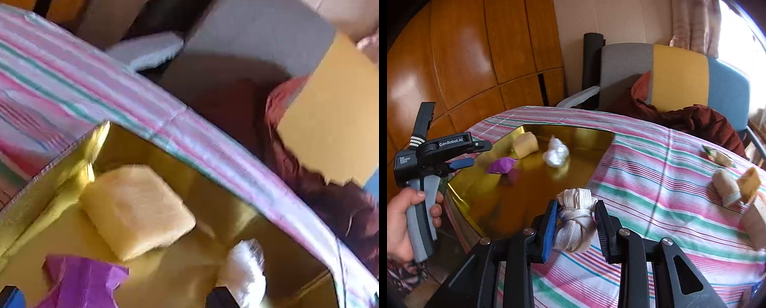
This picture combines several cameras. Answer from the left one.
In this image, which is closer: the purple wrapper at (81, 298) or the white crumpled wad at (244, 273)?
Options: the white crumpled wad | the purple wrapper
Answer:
the purple wrapper
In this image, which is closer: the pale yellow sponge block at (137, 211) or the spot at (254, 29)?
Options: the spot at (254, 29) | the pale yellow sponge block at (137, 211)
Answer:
the pale yellow sponge block at (137, 211)
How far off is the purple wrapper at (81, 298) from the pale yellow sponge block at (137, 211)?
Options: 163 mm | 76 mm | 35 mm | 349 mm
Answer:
76 mm
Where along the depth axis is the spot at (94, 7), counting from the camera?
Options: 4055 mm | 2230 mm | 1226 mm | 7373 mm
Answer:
1226 mm
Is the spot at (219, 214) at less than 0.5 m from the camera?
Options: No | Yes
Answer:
Yes
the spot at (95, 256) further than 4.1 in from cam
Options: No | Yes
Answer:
Yes
